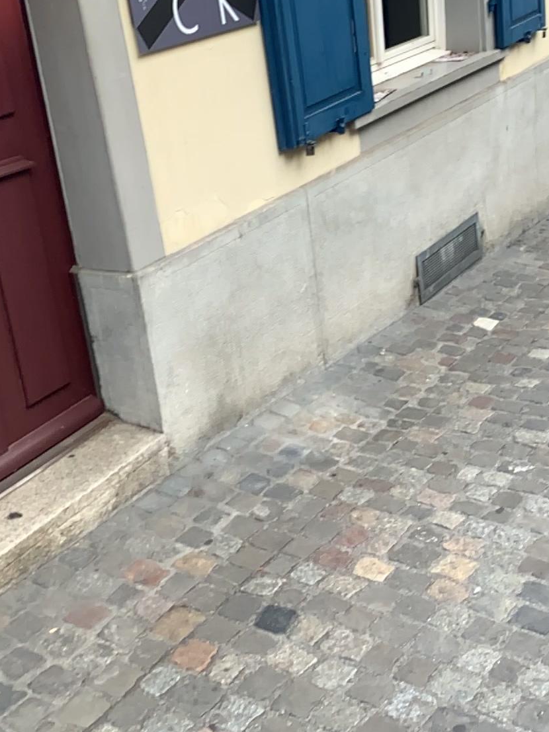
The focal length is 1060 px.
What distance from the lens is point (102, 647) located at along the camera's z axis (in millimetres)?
2503

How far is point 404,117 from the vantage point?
172 inches

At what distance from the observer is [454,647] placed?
2.39m

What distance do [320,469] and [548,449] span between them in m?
0.71

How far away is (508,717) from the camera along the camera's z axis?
217 centimetres

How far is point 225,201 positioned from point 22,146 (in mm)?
718

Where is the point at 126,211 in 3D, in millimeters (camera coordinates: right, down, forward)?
(-415, -435, 2964)

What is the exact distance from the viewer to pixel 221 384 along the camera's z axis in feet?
11.4

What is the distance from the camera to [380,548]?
9.23 feet

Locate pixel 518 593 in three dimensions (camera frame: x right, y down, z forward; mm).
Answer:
(587, 545, 2567)

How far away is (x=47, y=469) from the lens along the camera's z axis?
306 centimetres

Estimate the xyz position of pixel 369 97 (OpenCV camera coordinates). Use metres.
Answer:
(0.37, -1.05, 4.08)

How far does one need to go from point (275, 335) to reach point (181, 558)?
108cm

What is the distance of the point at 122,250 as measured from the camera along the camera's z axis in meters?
2.99

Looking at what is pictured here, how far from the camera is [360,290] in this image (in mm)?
4136
